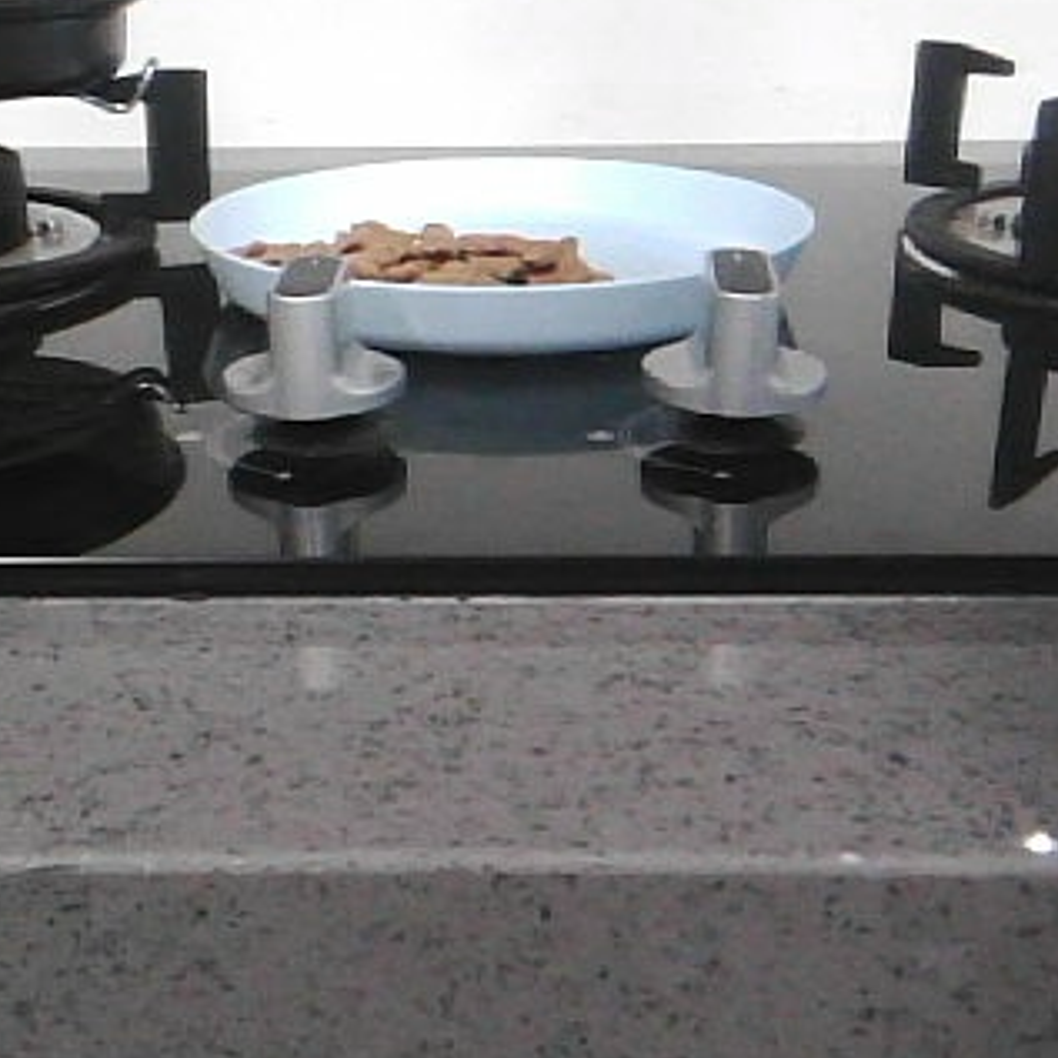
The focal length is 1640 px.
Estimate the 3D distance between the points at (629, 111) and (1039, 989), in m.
0.611
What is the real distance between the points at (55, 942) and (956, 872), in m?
0.131
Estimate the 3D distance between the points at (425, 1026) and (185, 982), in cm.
3.6
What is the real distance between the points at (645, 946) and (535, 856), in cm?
2.1
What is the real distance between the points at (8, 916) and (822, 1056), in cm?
12.2
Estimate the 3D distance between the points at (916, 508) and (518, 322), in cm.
48.4
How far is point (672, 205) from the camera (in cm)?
55.0
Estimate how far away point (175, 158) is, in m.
0.544
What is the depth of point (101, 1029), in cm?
24.6
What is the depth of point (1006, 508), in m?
0.848
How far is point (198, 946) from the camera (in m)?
0.240
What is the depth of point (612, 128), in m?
0.782
